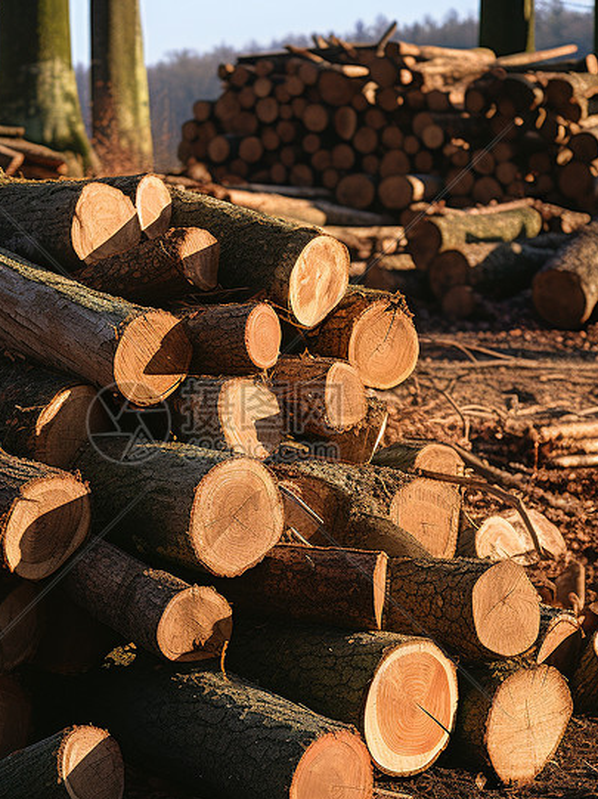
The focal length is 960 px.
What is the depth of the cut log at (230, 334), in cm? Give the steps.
Endpoints: (186, 334), (281, 334)
Physical size ~ 37.9 cm
Size in the image = 281 - 186 = 95 px
Depth = focal length * physical size / size in the image = 960 * 37.9 / 95 = 383.0 cm
